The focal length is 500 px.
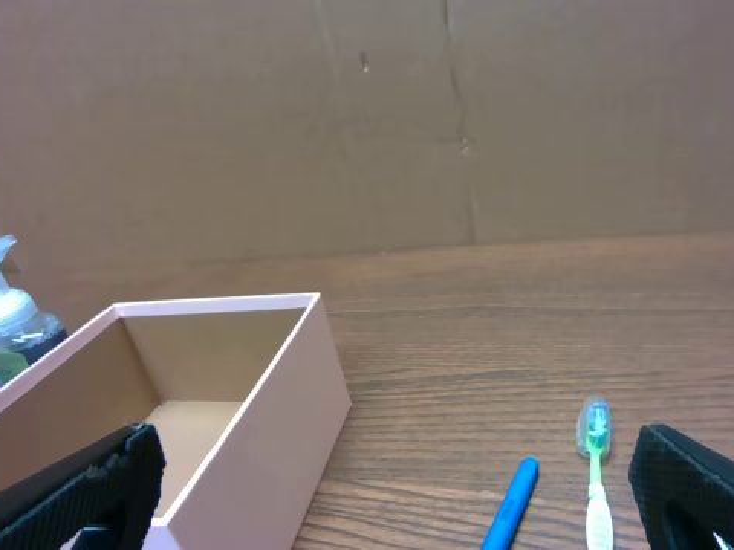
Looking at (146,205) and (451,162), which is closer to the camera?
(451,162)

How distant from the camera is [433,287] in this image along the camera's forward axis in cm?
54.8

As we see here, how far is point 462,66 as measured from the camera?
53.5 cm

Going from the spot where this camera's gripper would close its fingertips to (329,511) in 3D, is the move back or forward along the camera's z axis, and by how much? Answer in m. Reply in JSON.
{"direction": "forward", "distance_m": 0.218}

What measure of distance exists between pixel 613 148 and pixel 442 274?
9.14 inches

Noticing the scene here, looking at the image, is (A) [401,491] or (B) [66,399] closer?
(A) [401,491]

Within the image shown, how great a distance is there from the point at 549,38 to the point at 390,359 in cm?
36.4

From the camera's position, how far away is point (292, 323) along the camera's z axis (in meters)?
0.37

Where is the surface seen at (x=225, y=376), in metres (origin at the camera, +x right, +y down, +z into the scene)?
(-0.117, 0.085, 0.420)

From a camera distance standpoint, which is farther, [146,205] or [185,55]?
[146,205]

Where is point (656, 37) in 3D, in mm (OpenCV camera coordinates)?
(285, -234, 469)

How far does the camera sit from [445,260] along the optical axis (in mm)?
607

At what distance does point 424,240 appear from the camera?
25.36 inches

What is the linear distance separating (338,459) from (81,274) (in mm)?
679

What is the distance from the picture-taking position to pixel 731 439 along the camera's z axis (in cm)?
29.3

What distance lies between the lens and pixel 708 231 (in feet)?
1.75

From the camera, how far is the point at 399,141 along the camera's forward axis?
59.3 centimetres

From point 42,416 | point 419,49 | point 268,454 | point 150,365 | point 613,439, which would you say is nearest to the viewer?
point 268,454

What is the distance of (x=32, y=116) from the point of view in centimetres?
73.2

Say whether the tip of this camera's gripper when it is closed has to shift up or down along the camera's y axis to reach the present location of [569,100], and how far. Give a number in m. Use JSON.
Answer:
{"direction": "up", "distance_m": 0.222}

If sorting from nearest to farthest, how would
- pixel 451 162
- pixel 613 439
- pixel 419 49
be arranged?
pixel 613 439, pixel 419 49, pixel 451 162

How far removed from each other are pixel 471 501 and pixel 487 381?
11.4 centimetres

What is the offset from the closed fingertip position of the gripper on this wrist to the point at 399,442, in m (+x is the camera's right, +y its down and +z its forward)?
(0.020, 0.084, 0.257)

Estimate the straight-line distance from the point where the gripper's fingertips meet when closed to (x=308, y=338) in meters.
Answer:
0.24

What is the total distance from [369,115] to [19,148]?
55.9cm

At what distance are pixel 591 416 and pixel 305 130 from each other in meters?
0.47

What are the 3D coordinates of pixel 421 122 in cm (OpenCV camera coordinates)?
(6.4, -17.8, 57.6)
